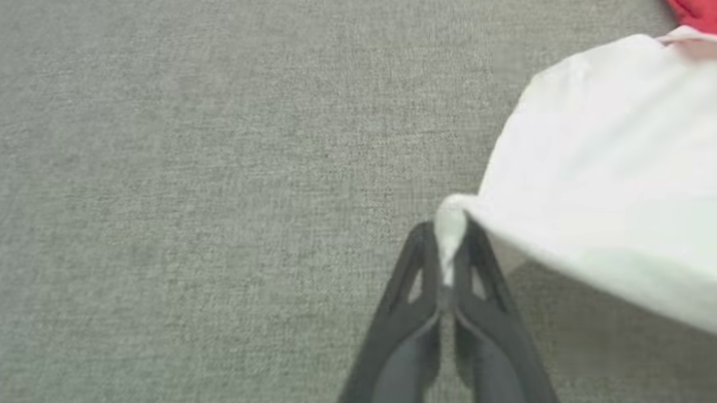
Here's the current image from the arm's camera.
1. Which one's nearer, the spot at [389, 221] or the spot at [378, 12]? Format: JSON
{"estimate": "spot at [389, 221]"}
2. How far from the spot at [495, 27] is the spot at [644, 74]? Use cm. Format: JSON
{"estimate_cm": 6.2}
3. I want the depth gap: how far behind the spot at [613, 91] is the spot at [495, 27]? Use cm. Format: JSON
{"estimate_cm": 4.1}
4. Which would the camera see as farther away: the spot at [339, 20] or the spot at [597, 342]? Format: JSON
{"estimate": "spot at [339, 20]"}
